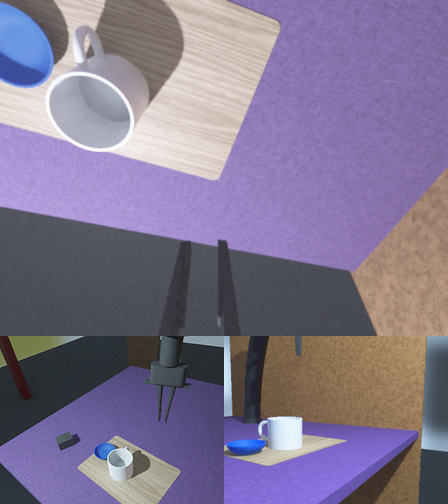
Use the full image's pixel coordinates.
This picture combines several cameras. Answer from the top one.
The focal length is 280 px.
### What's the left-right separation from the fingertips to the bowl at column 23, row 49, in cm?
22 left

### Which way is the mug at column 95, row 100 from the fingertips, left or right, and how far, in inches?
6 left

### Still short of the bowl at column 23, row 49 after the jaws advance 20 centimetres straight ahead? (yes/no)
Yes

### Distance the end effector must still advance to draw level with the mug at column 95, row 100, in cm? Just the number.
26

